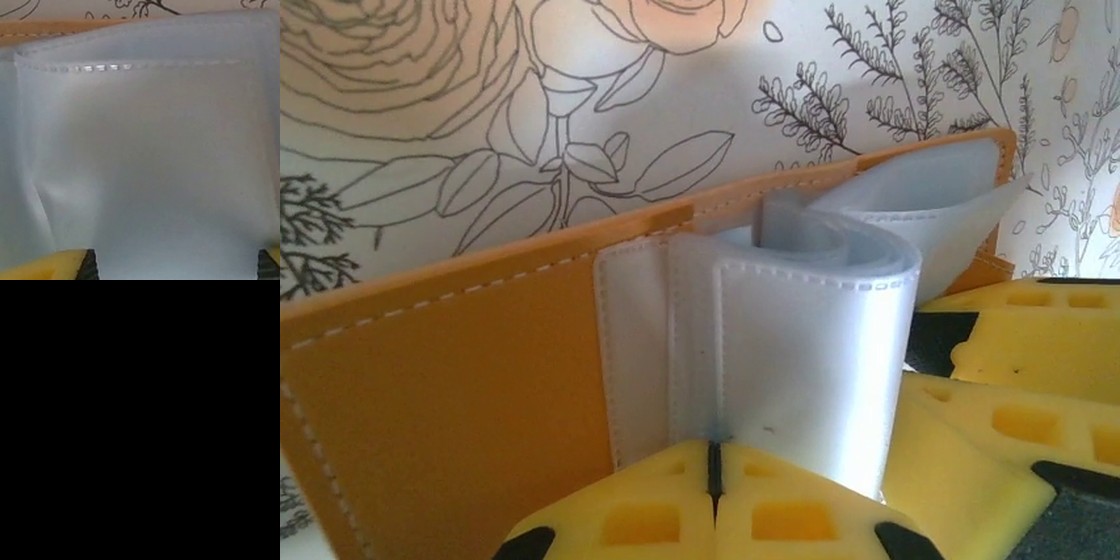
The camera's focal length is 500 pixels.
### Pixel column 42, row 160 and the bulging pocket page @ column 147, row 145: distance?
Straight line: 23 millimeters.

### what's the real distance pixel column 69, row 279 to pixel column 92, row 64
Just about 35 millimeters.

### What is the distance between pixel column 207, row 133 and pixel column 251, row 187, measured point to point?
About 12 millimeters, straight-line.

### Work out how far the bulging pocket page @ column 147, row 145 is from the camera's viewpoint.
Its depth is about 88 millimeters.

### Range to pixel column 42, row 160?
Roughly 99 millimeters from the viewpoint.

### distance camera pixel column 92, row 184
95 millimeters or so.

